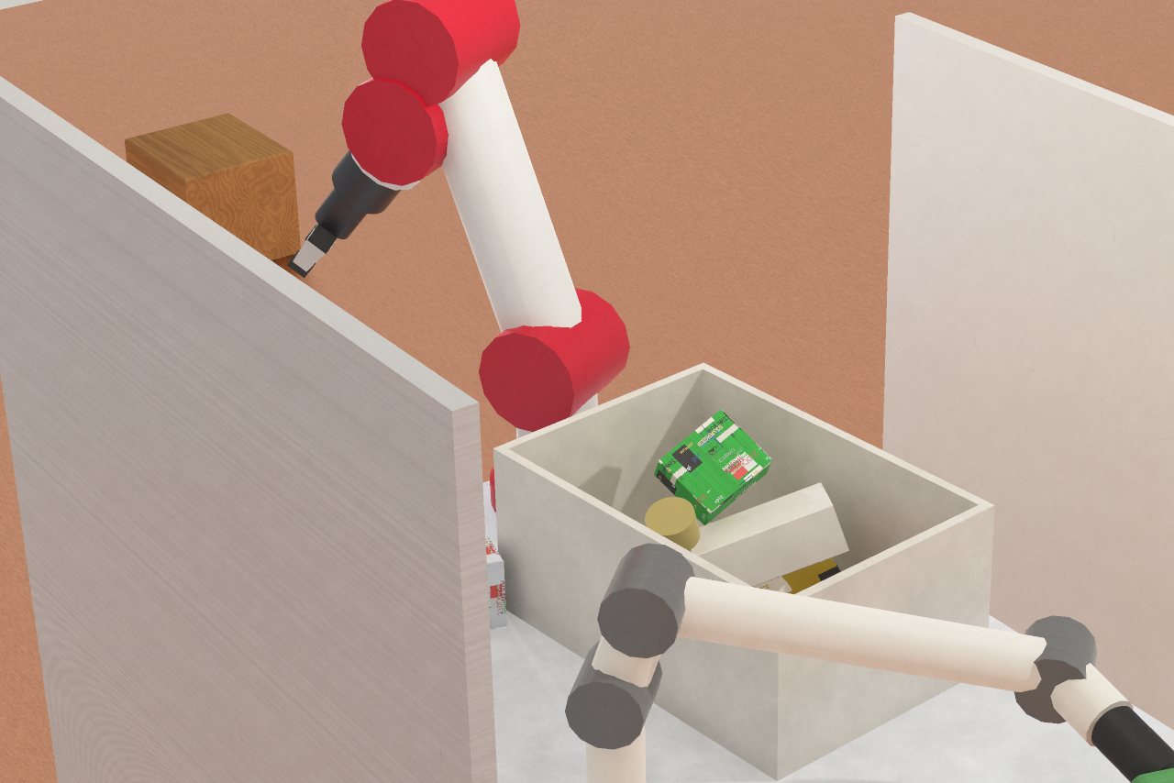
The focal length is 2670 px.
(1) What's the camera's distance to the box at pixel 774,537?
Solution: 7.8 ft
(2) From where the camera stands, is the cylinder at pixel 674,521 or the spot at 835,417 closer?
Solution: The cylinder at pixel 674,521
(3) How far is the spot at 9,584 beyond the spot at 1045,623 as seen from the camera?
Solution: 7.0 ft
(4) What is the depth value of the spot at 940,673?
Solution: 6.9 ft
